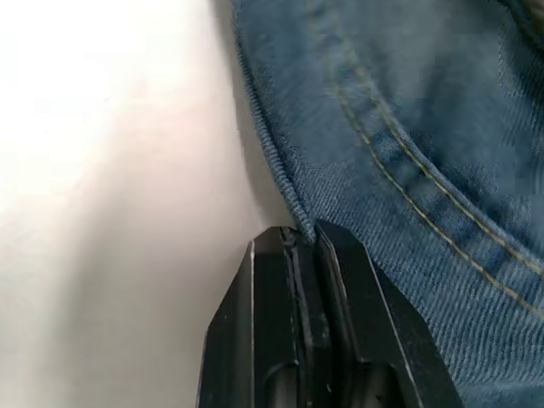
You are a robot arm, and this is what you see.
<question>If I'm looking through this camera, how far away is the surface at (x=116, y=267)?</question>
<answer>9.3 centimetres</answer>
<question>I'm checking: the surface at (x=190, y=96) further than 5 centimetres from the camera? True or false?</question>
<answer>True</answer>
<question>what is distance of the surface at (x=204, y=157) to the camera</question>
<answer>10.0 centimetres</answer>
